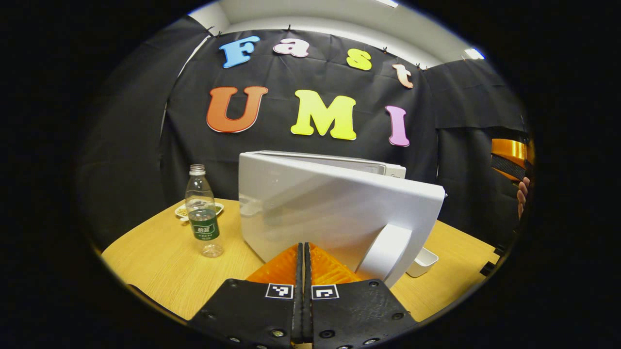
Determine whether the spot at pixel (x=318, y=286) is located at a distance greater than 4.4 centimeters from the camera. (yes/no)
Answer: yes
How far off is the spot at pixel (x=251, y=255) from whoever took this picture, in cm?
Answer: Roughly 27.9 centimeters.
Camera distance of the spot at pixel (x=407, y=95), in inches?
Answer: Depth: 29.1 inches.
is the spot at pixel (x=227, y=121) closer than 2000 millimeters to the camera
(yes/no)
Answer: yes
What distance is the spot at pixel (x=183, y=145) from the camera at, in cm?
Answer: Depth: 55.5 centimeters.
